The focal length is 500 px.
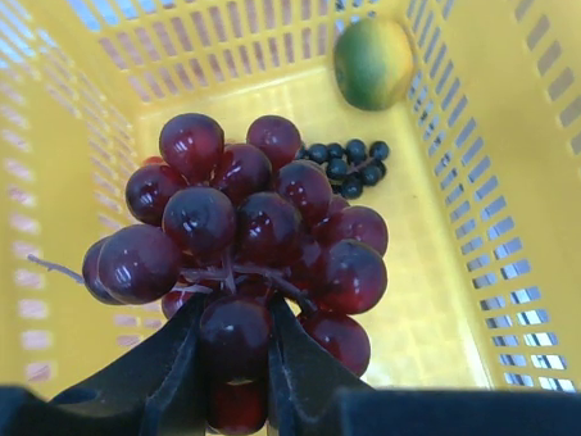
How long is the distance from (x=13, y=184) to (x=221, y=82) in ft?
0.838

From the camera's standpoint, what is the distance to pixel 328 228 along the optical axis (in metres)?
0.138

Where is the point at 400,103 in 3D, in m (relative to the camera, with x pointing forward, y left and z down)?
(0.466, -0.100, -0.104)

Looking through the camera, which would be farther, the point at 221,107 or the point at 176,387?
the point at 221,107

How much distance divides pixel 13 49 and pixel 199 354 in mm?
281

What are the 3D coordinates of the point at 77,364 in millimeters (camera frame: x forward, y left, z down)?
(269, 119, 82)

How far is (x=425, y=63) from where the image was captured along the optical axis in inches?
16.21

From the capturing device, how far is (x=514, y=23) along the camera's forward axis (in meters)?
0.286

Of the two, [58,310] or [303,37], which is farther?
[303,37]

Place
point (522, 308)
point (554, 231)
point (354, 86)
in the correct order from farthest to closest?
point (354, 86), point (522, 308), point (554, 231)

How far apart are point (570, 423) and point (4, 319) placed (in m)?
0.242

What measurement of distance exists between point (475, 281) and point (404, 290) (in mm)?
56

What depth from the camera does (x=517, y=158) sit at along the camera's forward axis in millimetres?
311

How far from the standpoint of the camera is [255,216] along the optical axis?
0.123 m

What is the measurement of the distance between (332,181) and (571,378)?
0.220 metres

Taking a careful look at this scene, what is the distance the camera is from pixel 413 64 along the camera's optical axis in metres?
0.420

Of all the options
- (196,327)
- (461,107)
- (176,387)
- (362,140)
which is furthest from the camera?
(362,140)

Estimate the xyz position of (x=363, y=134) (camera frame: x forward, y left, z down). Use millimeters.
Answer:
(467, -66, -77)

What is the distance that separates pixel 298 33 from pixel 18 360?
0.342m

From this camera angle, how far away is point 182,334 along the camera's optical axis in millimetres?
105

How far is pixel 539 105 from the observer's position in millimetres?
280

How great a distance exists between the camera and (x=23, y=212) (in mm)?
258

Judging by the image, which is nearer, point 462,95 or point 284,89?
point 462,95
